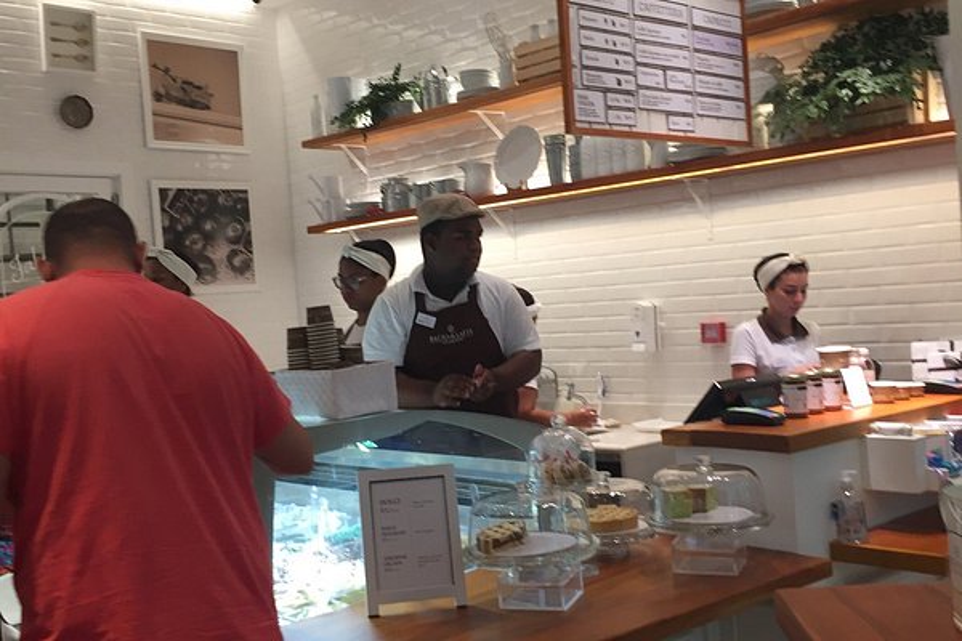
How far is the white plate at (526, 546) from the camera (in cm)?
229.7
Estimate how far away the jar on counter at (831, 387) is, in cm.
333.2
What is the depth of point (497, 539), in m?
2.32
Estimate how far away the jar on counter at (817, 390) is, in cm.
324.8
